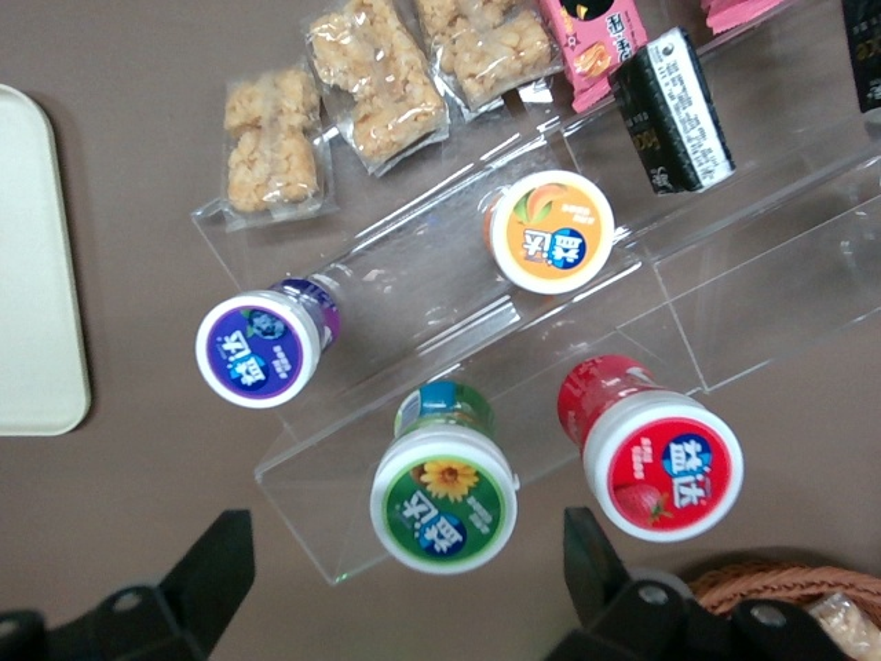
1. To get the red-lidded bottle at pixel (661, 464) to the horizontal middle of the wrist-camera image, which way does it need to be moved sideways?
Left.
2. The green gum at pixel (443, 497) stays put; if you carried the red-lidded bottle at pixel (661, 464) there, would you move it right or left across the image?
Left.
